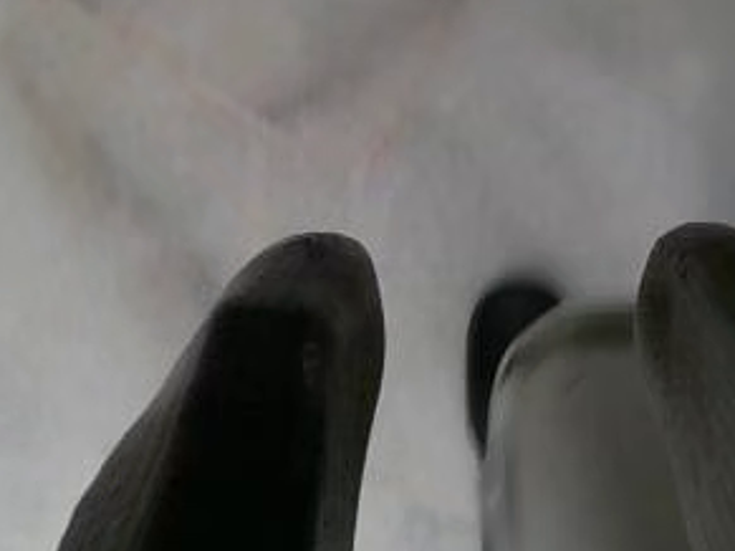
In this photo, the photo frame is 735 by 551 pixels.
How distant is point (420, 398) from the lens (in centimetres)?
67.5

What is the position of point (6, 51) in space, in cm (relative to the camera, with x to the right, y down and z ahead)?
(-24.2, -15.1, 68.8)

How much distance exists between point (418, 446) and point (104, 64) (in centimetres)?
32.6

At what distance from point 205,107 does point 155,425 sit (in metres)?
0.621

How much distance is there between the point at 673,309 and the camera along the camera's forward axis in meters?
0.089

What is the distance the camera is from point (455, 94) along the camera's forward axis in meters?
0.655

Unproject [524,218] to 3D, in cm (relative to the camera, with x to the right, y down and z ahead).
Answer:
(10.2, -3.8, 65.7)

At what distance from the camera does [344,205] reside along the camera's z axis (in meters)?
0.669

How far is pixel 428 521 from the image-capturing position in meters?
0.681

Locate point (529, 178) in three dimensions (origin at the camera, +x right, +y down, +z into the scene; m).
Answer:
(0.105, -0.064, 0.654)

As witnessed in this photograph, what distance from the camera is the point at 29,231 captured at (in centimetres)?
69.6

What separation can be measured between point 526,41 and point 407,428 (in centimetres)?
26.4

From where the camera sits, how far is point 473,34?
25.60 inches

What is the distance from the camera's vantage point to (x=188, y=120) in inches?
26.64

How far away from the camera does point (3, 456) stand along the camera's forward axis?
0.712 metres

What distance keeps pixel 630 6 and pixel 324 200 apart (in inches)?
9.26

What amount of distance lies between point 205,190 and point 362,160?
0.106 meters
